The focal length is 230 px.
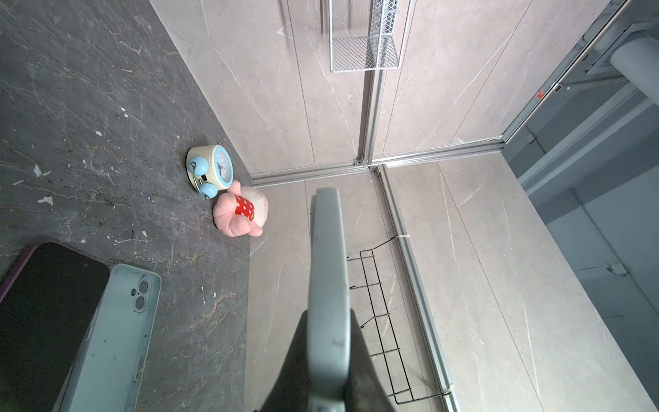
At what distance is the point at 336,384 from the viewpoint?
6.0 cm

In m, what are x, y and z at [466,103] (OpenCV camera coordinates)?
(0.419, -0.261, 0.702)

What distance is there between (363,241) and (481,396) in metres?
0.45

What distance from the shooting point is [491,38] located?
541mm

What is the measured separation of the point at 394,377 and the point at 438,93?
2.335 ft

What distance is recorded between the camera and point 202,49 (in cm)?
47.4

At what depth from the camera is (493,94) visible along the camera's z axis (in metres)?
0.69

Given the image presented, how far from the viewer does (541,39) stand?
1.844 feet

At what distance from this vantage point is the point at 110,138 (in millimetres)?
272

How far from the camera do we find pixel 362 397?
0.182 ft

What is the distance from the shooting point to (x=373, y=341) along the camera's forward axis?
0.61 metres

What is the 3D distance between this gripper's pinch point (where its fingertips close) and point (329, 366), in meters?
0.04

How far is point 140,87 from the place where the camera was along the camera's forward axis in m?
0.33

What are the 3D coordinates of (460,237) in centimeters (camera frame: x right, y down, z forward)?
(41.7, 12.4, 73.5)

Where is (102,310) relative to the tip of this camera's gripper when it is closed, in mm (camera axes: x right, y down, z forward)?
(-231, 59, 142)

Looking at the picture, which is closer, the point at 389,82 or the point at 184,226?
the point at 184,226

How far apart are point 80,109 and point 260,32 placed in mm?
340

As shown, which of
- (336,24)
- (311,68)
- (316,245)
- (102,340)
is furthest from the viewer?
(311,68)

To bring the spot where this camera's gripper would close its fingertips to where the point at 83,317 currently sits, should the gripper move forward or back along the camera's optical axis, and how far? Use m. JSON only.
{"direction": "forward", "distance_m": 0.118}

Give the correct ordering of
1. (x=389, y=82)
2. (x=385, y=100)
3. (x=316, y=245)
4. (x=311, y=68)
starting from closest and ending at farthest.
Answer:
(x=316, y=245)
(x=311, y=68)
(x=389, y=82)
(x=385, y=100)

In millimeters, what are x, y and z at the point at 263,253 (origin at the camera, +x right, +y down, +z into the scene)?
(-214, 173, 745)

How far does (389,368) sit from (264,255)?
0.45 m

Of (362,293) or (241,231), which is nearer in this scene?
(241,231)

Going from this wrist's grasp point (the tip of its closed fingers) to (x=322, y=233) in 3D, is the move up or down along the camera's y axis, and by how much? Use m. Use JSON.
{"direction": "up", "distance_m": 0.039}

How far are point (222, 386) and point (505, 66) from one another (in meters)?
0.96

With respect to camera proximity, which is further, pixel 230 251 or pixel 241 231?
pixel 230 251

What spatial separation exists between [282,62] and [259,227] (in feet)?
1.18
